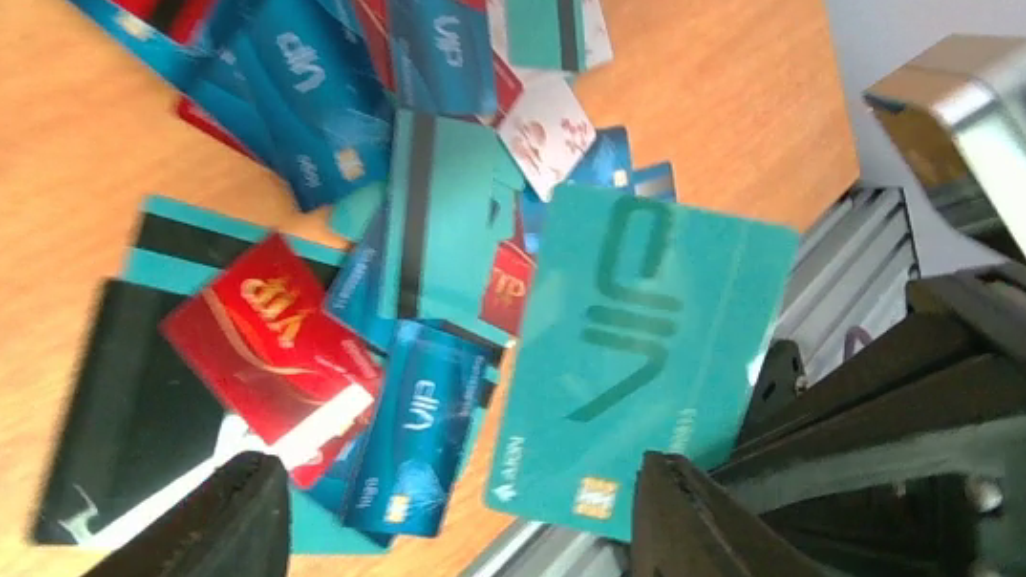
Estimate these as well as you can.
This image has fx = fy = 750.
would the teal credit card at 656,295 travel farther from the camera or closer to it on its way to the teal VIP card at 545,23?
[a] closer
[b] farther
b
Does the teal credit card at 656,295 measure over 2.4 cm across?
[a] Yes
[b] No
a
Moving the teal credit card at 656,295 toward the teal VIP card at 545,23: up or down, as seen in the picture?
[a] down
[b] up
b
